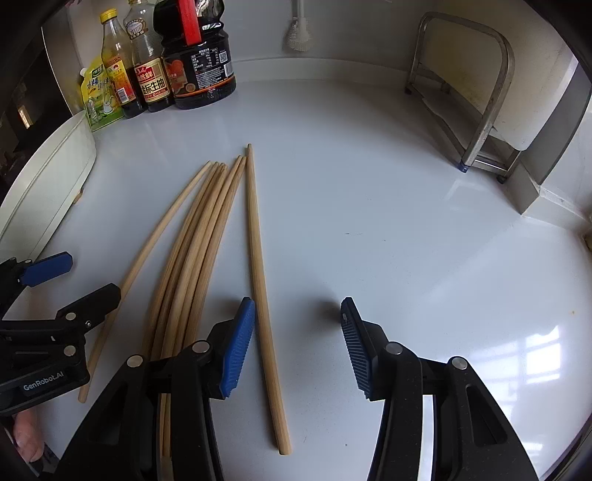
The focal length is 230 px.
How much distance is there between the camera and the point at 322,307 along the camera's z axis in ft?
0.418

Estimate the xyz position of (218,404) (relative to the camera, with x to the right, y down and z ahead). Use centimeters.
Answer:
(-4.4, 8.5, 10.0)

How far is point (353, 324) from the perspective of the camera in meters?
0.095

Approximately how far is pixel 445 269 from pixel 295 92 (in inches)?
11.55

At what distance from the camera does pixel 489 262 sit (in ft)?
0.449

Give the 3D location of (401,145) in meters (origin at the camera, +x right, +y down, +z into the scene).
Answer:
(0.109, -0.113, 0.203)

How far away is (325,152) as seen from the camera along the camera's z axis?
7.62 inches

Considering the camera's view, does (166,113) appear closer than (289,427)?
No

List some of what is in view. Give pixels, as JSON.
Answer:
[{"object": "metal rack", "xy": [477, 92]}, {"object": "tub", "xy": [44, 185]}]

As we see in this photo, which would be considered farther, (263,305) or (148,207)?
(148,207)

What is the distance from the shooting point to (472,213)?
0.527 ft

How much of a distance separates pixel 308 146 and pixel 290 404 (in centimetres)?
20.5

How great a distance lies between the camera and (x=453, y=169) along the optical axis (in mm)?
189

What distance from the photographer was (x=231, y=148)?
0.201m

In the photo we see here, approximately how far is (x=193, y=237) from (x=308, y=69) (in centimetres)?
33.3

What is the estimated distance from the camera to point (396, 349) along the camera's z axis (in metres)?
0.074

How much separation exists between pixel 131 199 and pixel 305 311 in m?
0.193

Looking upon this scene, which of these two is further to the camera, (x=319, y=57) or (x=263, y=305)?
(x=319, y=57)
